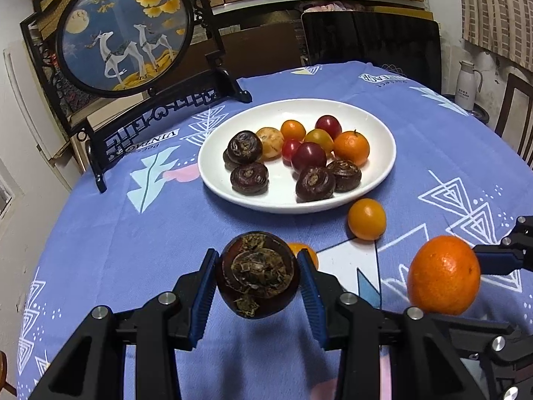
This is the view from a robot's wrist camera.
<question>Before I do anything, I need to know how wide the dark brown fruit at (256,272) is. I need it in cm. Number only.</question>
<answer>3.9</answer>
<question>what depth is the dark brown fruit at (256,272) at
I need it in cm. Number only.</question>
<answer>9.6</answer>
<question>Tell me the distance from the viewpoint to the white plate. I need it in cm. Number only.</question>
<answer>36.3</answer>
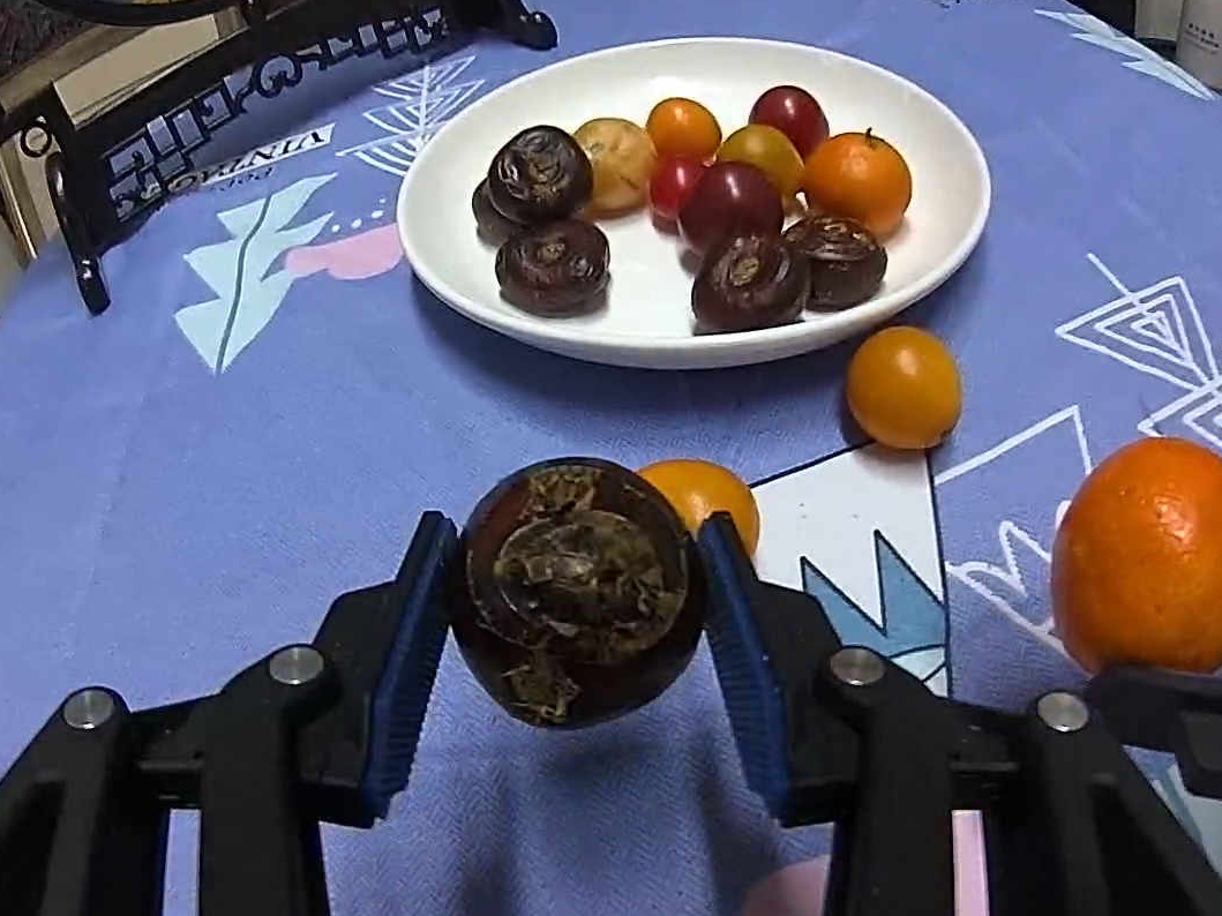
<question>what depth is the large orange at (1157,554) at
I need it in cm. Number only.</question>
<answer>8.0</answer>
<question>Tell me the distance from the viewpoint to the dark brown fruit at (580,606). I need it in cm. Number only.</question>
<answer>9.6</answer>
